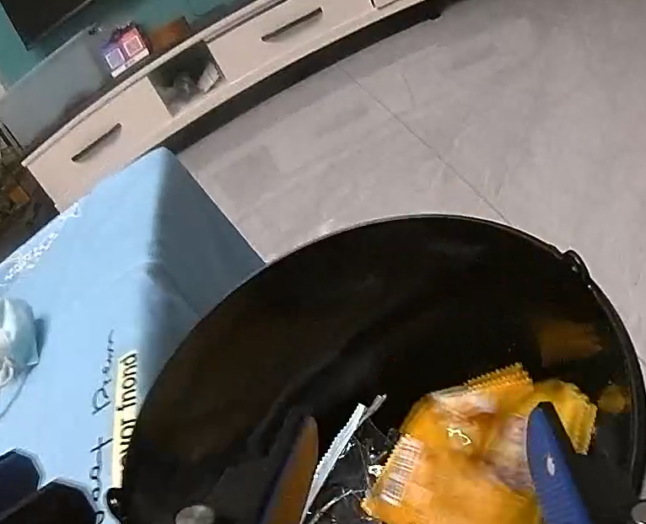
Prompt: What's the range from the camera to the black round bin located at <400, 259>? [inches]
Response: 10.4

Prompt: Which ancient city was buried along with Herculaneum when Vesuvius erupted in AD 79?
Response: Pompeii was buried by that eruption.

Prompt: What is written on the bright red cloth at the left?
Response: The cloth at the left is light blue rather than red, and its partly visible lettering includes the word "for".

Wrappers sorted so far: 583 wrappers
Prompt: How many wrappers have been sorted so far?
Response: 583 wrappers

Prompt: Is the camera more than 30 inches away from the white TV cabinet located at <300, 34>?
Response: yep

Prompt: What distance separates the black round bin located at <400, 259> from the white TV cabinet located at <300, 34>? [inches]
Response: 67.7

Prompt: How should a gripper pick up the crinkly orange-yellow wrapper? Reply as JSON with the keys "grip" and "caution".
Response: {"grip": "pinch a raised fold or edge of the wrapper", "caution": "close gently, as thin packaging can slip or tear"}

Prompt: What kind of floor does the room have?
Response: The room has a smooth grey floor that looks tiled, with thin seams.

